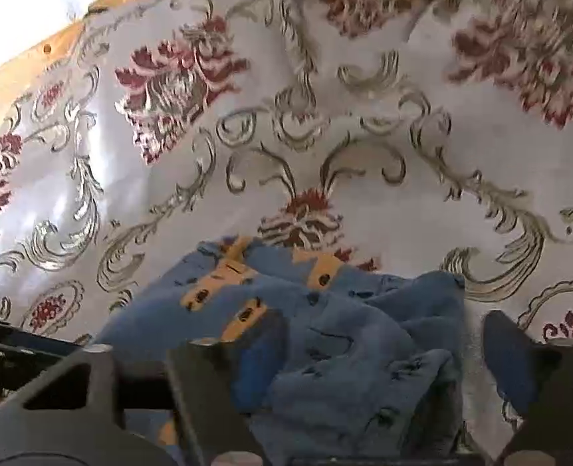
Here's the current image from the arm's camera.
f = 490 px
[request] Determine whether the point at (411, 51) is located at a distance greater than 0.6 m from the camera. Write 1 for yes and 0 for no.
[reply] 0
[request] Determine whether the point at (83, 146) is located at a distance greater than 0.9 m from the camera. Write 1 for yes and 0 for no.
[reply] 0
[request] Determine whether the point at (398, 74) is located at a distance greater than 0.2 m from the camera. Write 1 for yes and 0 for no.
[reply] 1
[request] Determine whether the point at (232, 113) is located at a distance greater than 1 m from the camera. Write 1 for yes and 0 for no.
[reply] 0
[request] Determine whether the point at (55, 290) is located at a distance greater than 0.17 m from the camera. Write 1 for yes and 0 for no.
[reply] 1
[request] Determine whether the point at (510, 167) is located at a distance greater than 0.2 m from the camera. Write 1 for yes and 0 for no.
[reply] 1
